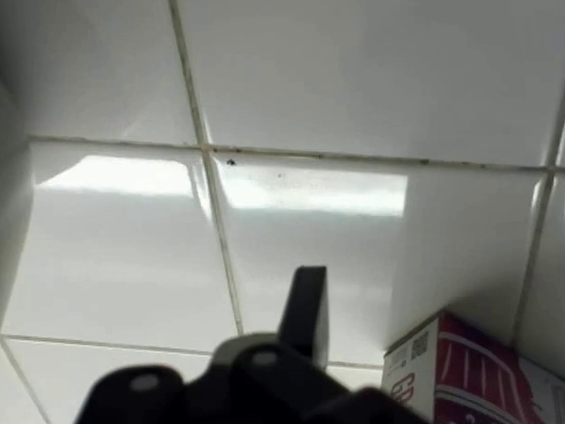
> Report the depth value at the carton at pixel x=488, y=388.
approx. 23.2 centimeters
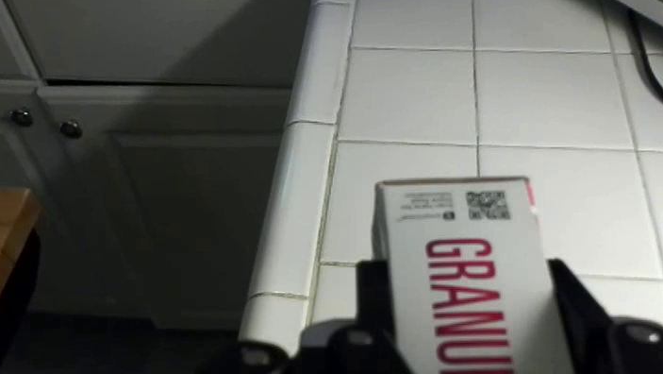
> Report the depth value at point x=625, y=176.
approx. 45.1 centimeters
